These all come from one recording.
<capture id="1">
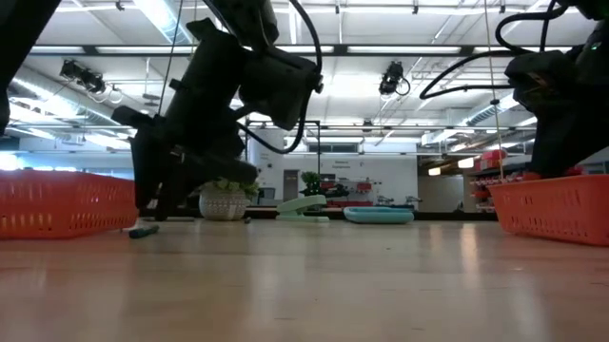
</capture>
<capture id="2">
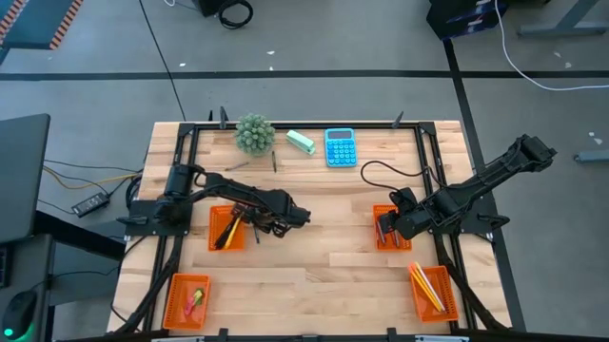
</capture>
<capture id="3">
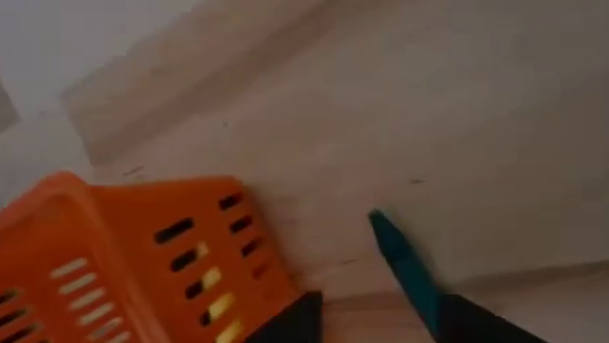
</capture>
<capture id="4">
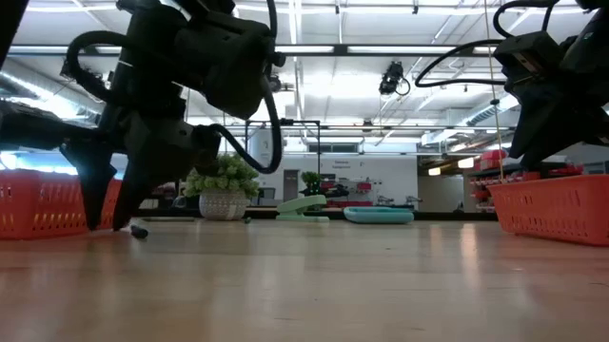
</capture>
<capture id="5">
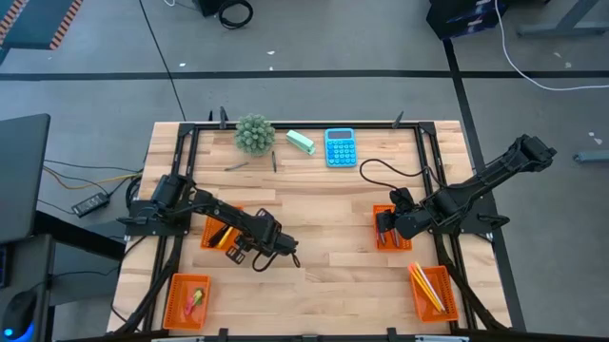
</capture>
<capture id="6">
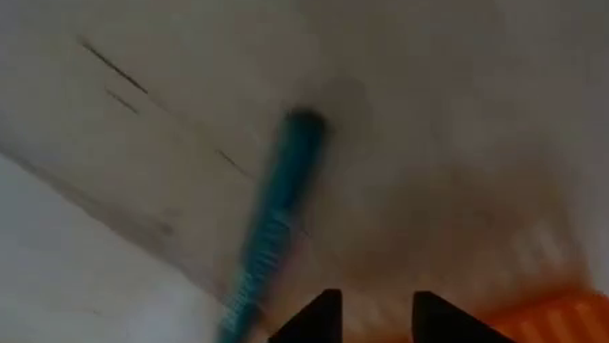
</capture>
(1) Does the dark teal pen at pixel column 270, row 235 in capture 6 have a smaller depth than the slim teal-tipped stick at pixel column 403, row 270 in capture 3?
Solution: Yes
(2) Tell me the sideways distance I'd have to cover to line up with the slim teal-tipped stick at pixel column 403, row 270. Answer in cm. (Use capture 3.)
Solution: right by 0.6
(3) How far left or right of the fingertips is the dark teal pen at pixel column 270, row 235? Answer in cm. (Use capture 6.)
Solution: left by 2.7
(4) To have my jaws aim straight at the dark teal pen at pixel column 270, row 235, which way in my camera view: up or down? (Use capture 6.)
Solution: up
